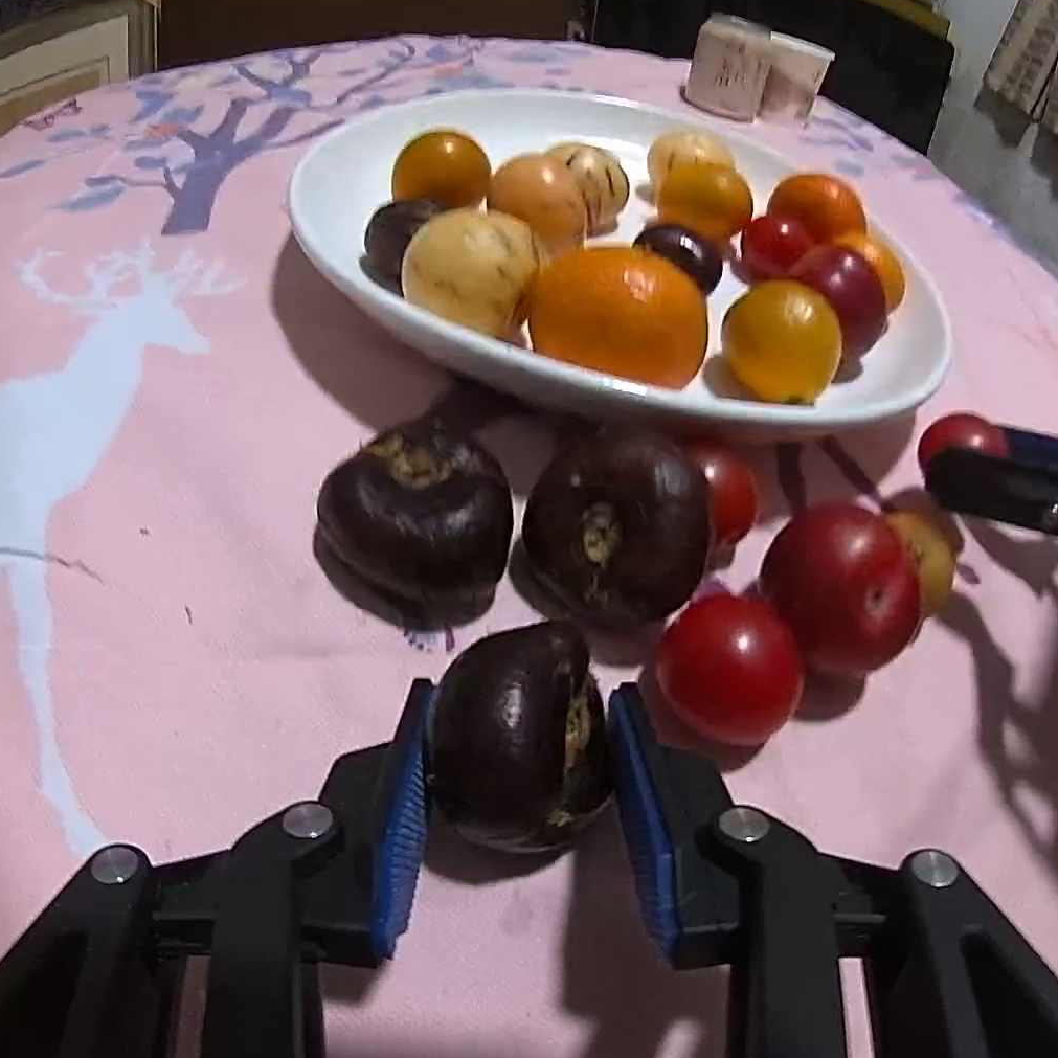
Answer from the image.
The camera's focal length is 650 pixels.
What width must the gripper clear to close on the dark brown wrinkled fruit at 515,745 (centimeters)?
Roughly 3.0 cm.
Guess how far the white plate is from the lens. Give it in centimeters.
Roughly 21.1 cm.
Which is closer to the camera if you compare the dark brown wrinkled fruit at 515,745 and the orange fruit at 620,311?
The dark brown wrinkled fruit.
